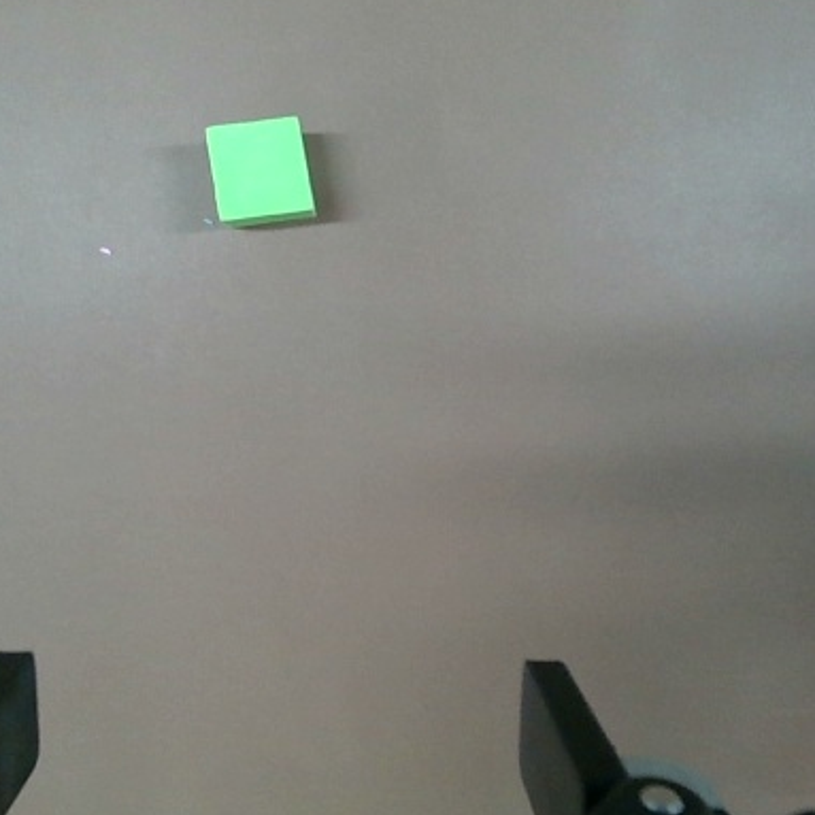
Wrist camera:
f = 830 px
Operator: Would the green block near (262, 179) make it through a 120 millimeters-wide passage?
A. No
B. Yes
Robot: B
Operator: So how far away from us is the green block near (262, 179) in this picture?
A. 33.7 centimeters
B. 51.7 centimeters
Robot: B
